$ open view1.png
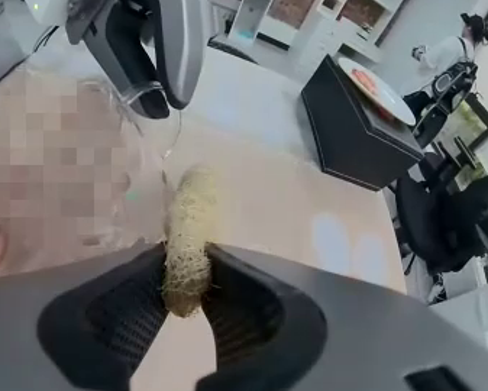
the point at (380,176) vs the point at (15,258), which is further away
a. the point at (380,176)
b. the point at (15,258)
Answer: a. the point at (380,176)
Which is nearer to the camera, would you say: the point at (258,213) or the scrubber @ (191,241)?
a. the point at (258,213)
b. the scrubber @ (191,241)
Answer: b. the scrubber @ (191,241)
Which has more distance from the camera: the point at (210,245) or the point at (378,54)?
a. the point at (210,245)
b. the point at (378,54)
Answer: b. the point at (378,54)
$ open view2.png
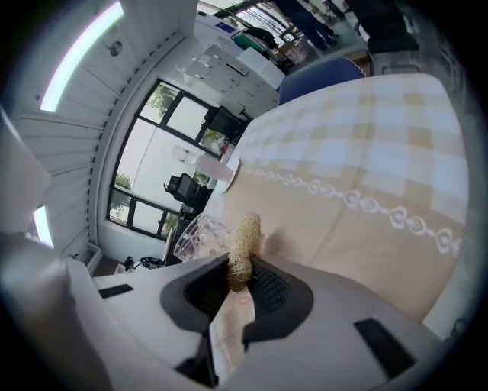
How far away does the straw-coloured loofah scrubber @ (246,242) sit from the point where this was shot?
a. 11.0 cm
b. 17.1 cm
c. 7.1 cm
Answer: a. 11.0 cm
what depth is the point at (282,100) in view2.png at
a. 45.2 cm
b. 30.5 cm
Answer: b. 30.5 cm
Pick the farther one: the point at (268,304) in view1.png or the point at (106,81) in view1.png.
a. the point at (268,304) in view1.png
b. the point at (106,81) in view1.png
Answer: b. the point at (106,81) in view1.png
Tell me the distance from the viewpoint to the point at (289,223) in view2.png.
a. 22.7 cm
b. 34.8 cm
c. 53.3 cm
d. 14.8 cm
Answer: d. 14.8 cm
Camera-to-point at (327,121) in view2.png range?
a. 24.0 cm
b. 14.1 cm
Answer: b. 14.1 cm
